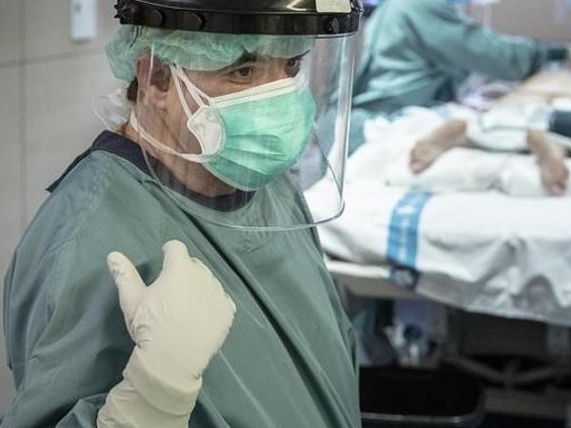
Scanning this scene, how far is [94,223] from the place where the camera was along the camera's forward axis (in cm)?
157

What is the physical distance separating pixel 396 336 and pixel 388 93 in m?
0.89

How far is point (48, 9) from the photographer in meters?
4.30

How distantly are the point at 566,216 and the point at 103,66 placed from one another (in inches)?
76.7

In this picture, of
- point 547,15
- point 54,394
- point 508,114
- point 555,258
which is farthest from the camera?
point 547,15

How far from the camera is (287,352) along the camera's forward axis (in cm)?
173

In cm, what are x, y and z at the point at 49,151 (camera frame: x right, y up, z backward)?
(-79, 21, -432)

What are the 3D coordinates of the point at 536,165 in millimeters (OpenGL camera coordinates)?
(753, 145, -3804)

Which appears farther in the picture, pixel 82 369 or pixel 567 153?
pixel 567 153

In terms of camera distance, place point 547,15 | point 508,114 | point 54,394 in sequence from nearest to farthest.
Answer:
1. point 54,394
2. point 508,114
3. point 547,15

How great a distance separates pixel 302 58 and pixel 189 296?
1.35ft

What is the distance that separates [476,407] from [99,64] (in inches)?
83.8

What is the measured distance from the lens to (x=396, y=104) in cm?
460

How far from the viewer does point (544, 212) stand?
3.56m

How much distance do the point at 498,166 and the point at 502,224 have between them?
40cm

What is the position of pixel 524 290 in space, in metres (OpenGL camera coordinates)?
(0.64, -0.20, -3.40)

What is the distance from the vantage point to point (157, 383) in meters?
1.38

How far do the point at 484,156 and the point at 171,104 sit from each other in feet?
7.75

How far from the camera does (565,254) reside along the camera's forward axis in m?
3.37

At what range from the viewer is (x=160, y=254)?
1608 mm

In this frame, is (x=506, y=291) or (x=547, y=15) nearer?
(x=506, y=291)

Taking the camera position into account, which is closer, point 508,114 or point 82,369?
point 82,369

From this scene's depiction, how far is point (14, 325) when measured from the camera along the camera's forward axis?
63.7 inches
